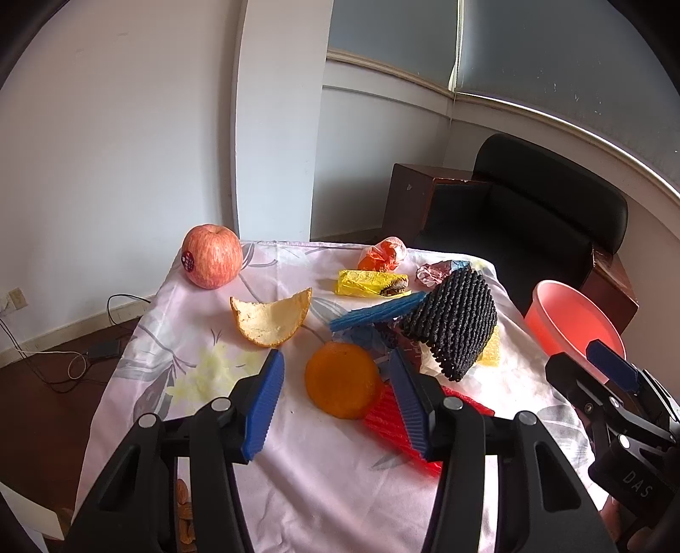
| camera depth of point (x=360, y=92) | 93.1 centimeters |
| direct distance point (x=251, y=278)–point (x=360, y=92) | 107.0 centimeters |
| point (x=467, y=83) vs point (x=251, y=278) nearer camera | point (x=251, y=278) |
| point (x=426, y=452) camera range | 6.6 centimeters |
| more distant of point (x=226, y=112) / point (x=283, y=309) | point (x=226, y=112) |
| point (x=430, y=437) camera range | 6.8 centimeters |
